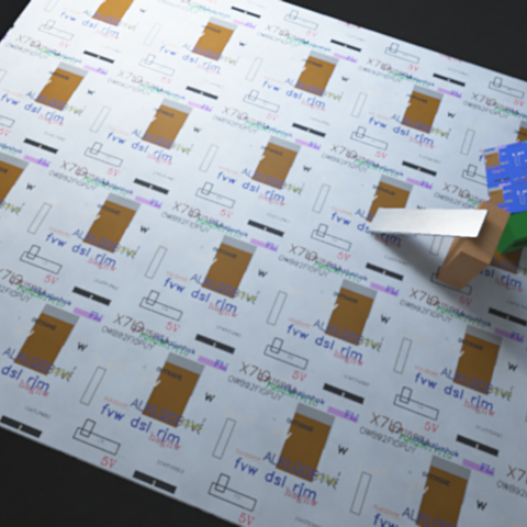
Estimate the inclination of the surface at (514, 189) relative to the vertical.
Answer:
59 degrees.
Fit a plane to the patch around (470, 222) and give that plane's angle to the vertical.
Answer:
47 degrees.
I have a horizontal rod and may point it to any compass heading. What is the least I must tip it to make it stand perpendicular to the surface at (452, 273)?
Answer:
0 degrees.
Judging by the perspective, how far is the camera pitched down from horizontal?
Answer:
69 degrees.
